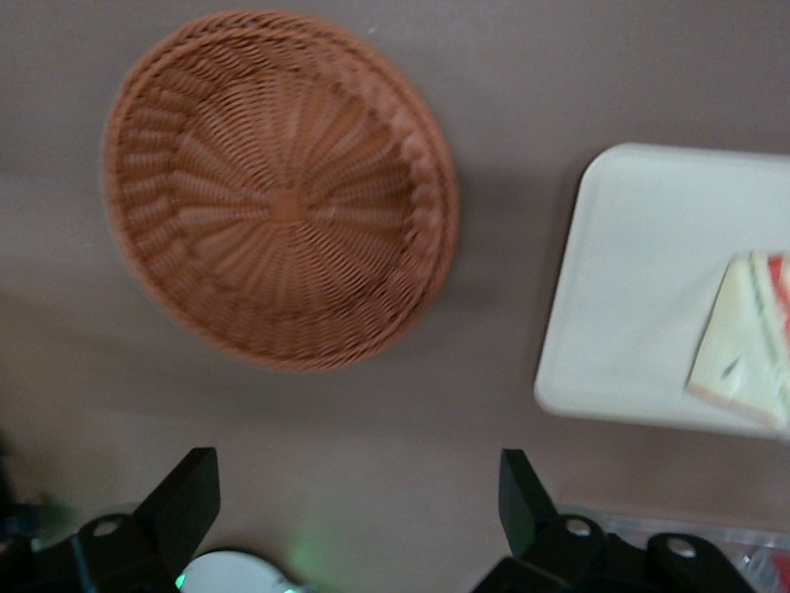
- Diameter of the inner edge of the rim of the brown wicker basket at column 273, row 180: 0.275 m
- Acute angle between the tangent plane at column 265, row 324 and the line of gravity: 40°
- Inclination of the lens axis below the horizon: 66°
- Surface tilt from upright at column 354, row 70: 29°
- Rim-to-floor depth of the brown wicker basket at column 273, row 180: 0.046 m
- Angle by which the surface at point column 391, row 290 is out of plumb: 36°
